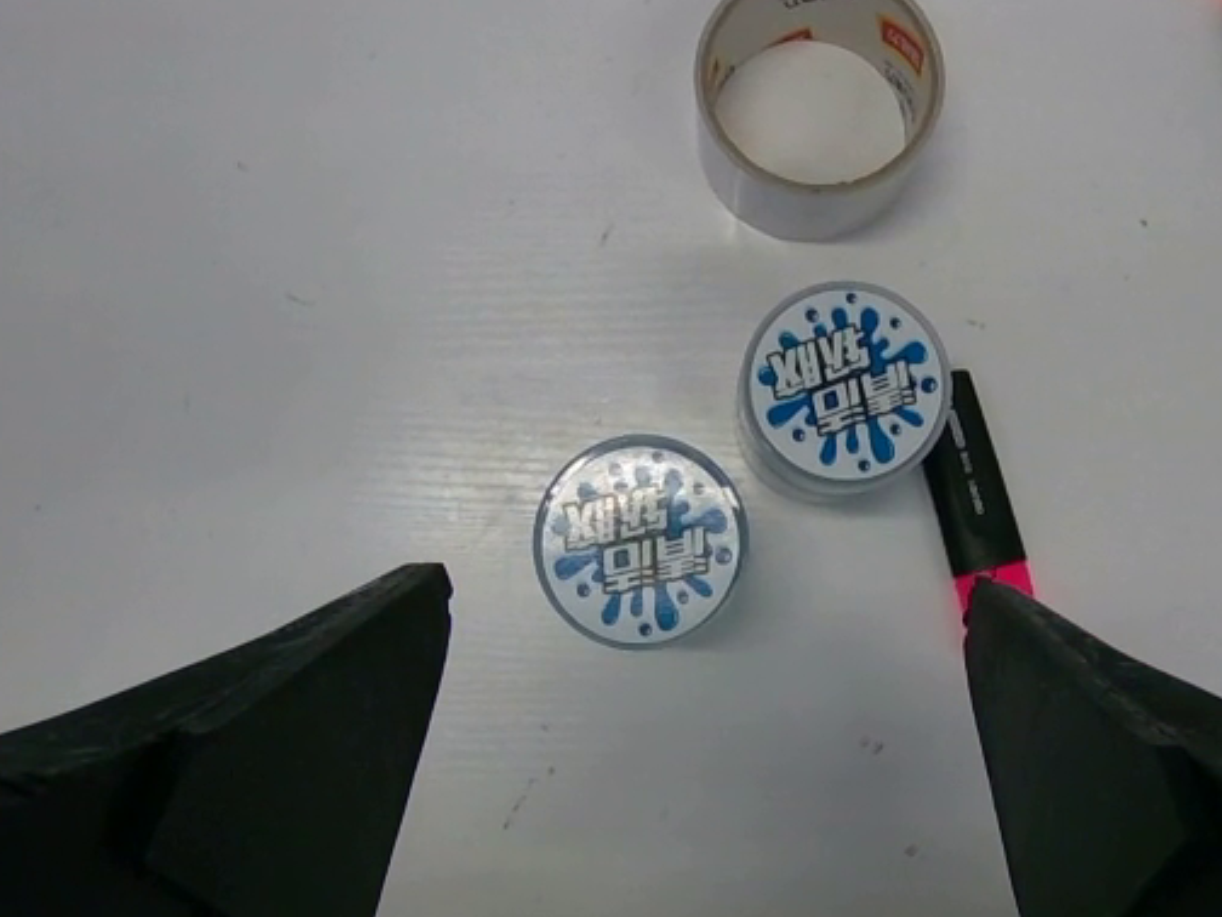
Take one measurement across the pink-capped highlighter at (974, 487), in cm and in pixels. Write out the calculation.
True size ≈ 2.5 cm
Edge pixels: (933, 499), (1001, 481)
Apparent size = √((1001 - 933)² + (499 - 481)²) = 70 px
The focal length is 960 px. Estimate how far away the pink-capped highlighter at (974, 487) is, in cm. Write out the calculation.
Distance from the camera = focal length · true size / apparent size = 960 · 2.5 / 70 = 34.3 cm
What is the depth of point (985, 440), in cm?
34.4
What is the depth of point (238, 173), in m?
0.356
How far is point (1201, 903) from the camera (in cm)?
7.2
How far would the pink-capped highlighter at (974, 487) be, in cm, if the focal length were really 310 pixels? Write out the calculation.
Distance from the camera = focal length · true size / apparent size = 310 · 2.5 / 70 = 11.1 cm
